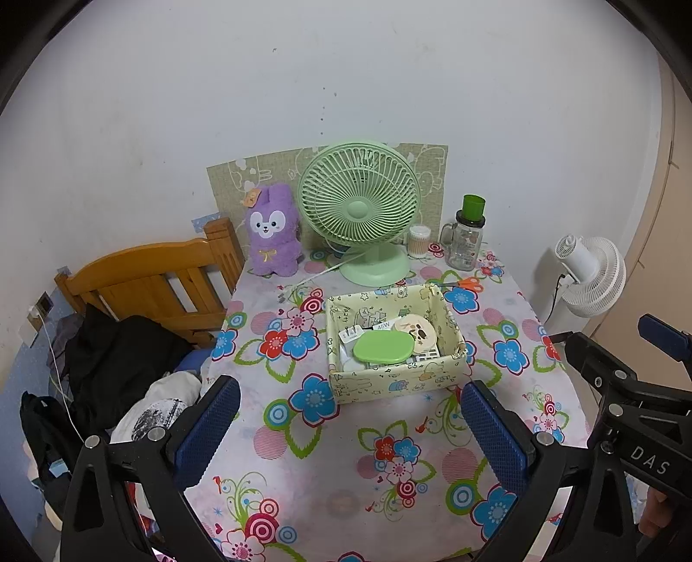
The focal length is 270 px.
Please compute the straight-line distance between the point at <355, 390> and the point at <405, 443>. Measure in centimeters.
11.5 cm
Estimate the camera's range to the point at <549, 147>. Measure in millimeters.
503 mm
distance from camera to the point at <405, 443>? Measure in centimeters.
34.8 cm
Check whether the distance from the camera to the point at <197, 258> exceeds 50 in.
no
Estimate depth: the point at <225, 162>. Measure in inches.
20.8 in
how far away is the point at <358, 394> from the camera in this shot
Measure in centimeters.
37.6 cm
